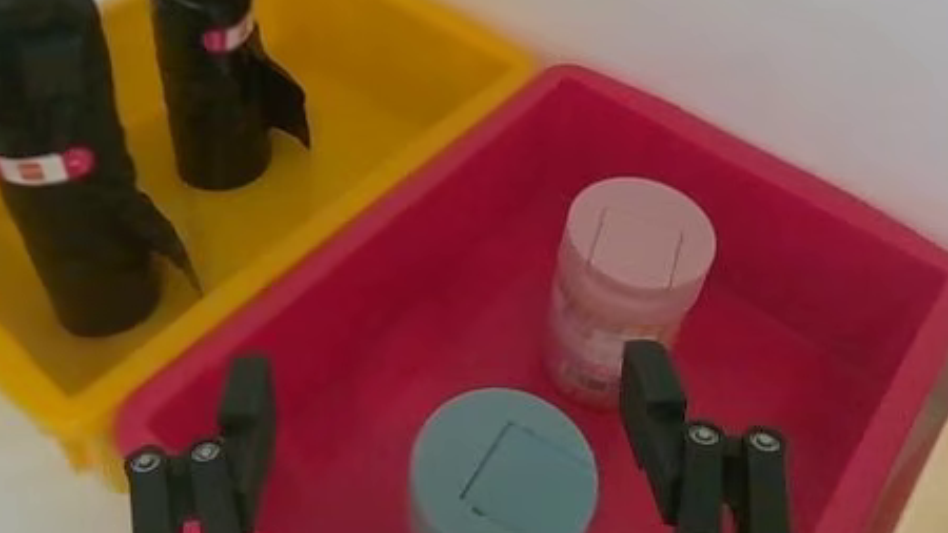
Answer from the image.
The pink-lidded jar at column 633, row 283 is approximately 5 cm in width.
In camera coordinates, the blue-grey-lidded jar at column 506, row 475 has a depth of 21 cm.
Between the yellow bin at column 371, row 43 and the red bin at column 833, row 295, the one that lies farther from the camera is the yellow bin.
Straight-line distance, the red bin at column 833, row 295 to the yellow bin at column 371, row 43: 23 cm.
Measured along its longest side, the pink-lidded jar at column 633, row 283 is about 8 cm.
